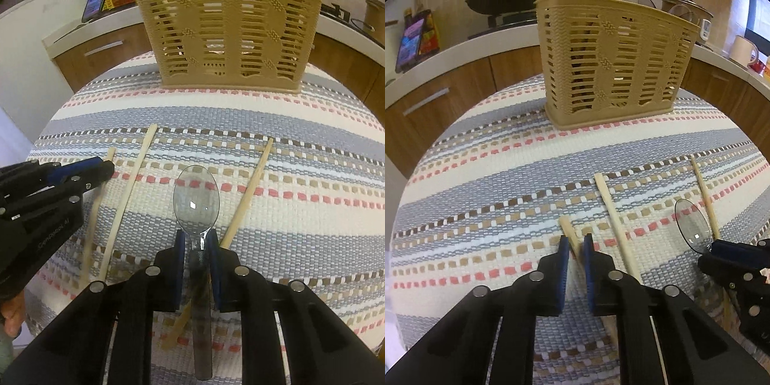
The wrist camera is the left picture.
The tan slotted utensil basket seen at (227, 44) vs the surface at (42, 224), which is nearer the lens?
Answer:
Going with the surface at (42, 224).
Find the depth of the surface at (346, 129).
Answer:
Estimated at 15.8 cm.
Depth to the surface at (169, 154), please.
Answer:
Close to 16.7 cm.
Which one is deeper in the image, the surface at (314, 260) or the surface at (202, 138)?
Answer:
Looks like the surface at (202, 138).
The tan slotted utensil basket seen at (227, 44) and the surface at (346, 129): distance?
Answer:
Approximately 17.6 cm.
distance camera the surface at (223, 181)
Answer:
Around 15.0 cm.
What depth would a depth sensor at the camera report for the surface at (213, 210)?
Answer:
Looks like 13.5 cm.
